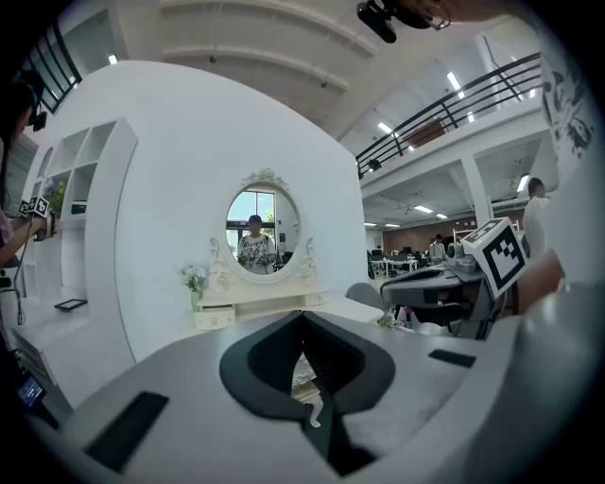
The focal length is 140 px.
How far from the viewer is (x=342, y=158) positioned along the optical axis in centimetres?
125.4

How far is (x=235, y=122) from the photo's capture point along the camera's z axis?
79.8 cm

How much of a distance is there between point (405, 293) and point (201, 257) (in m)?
0.885

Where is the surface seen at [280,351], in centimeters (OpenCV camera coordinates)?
(-1.4, 6.9, 7.7)

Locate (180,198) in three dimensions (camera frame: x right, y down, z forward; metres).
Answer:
(-0.701, -0.253, 0.655)

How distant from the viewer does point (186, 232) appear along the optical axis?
675 mm

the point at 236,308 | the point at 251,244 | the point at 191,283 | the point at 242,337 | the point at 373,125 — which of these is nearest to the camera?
the point at 242,337

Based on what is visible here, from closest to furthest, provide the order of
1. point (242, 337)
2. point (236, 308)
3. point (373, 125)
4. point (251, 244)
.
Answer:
point (242, 337) → point (236, 308) → point (251, 244) → point (373, 125)

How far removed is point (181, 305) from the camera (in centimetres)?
63.3

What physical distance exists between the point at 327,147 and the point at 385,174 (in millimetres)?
2561

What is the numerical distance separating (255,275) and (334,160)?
116.6 centimetres

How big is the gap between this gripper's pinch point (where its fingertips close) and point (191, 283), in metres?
0.728

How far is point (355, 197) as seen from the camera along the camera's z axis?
1.280 meters

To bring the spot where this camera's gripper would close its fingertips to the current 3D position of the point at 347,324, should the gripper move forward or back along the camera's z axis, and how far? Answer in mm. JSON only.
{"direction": "back", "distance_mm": 28}

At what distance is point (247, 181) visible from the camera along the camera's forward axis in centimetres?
79.1

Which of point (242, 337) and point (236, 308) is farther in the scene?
point (236, 308)

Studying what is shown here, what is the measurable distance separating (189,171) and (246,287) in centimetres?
77.6

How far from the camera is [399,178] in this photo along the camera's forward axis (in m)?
2.653

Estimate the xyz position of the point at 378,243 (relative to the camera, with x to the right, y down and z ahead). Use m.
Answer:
(2.710, 0.047, 4.756)

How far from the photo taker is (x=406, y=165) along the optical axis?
7.835ft

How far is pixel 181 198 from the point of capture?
0.661 m

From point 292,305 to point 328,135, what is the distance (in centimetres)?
151.0

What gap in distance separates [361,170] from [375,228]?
208.3 cm

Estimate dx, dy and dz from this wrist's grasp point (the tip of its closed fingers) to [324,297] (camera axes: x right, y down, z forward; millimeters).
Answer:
(127, 284, 726)

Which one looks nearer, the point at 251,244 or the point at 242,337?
the point at 242,337

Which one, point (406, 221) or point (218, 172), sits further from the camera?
point (406, 221)

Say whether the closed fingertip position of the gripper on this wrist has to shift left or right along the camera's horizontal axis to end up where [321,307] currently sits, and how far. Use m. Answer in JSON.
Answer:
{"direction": "right", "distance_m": 0.104}
